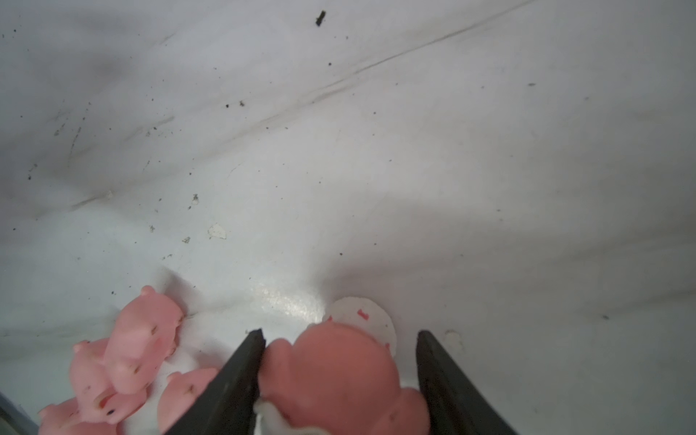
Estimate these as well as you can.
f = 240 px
**Question:** How far away from the viewer does point (416, 260) sit (inches)? Answer in JSON.
**Answer:** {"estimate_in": 4.6}

**Question:** depth from camera for point (105, 222)
Use inches. Answer in JSON.
**Answer:** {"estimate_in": 6.7}

**Question:** How far does point (105, 222) sit from point (470, 152) (inches)? Answer in JSON.
**Answer:** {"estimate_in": 9.2}

**Question:** is point (335, 203) closer than 10 inches to the camera
Answer in JSON.
**Answer:** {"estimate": true}

**Question:** Estimate the distance between the camera and point (470, 152). Use inches. Answer in JSON.
**Answer:** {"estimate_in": 4.4}

**Question:** Distance from camera to point (448, 329): does it exceed 7 inches? Answer in JSON.
**Answer:** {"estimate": false}

